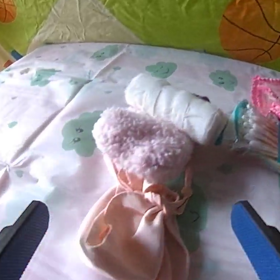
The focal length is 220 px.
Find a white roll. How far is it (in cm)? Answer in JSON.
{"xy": [175, 105], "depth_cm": 16.3}
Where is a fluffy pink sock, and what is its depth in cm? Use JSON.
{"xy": [141, 143], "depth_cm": 14.4}
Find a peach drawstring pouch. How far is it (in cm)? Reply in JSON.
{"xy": [141, 239], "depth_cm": 11.9}
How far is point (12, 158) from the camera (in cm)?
18.9
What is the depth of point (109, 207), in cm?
13.3
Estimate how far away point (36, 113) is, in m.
0.24
